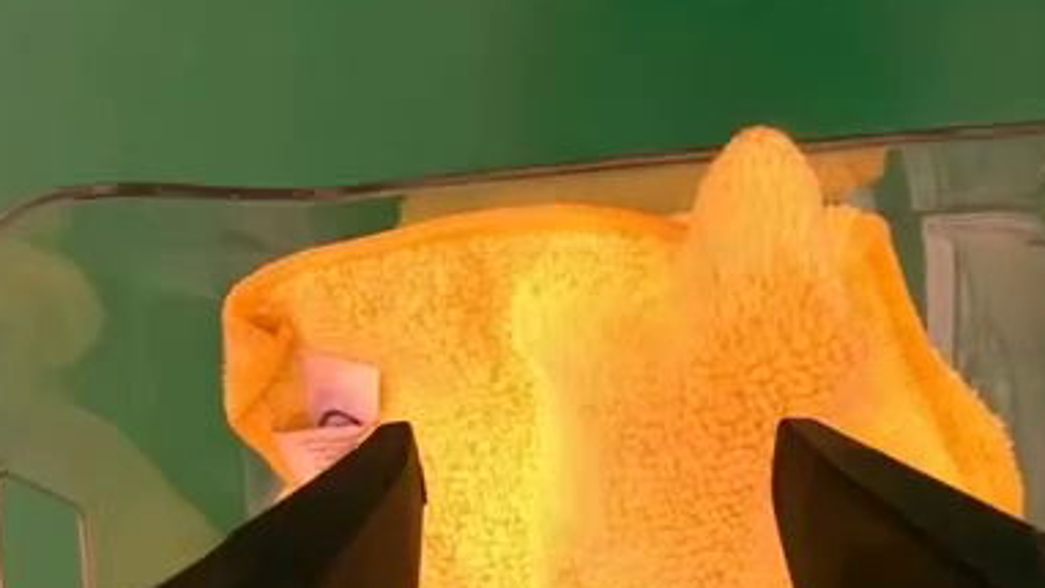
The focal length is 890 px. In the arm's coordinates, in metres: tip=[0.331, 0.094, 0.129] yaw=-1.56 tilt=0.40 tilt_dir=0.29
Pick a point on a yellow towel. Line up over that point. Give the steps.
Yellow towel: pixel (592, 518)
Going straight down, the gripper lands at: (605, 439)
Error right in the picture ≈ -0.002 m
Error up in the picture ≈ -0.015 m
Picture right, in the arm's axes = (cos(yaw), sin(yaw)) = (cos(-1.56), sin(-1.56)) = (0.011, -1.000)
Picture up, in the arm's axes = (-sin(yaw), cos(yaw)) = (1.000, 0.011)
Move = error right × picture right + error up × picture up = -0.002 × (0.011, -1.000) + (-0.015) × (1.000, 0.011) = (-0.015, 0.002) m
Goal = tip + move = (0.331, 0.094) + (-0.015, 0.002) = (0.316, 0.096) m
Distance to move = √((-0.015)² + 0.002²) = 0.015 m
Lined up already (within 0.02 m)? 0.015 < 0.02, so yes
